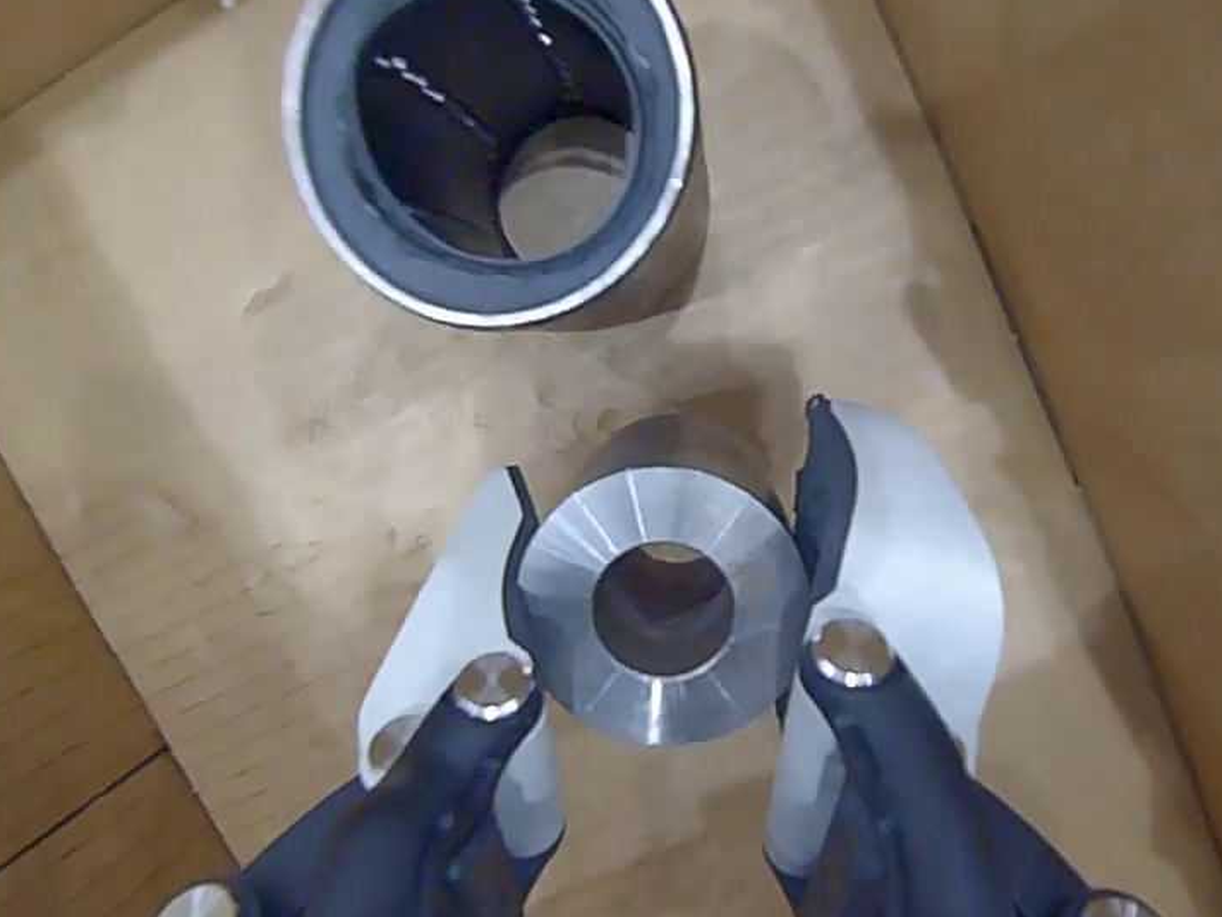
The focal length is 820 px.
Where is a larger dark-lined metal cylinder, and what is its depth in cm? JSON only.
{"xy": [488, 102], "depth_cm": 13.3}
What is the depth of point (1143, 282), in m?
0.107
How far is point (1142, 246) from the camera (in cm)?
10.3
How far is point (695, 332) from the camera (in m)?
0.168
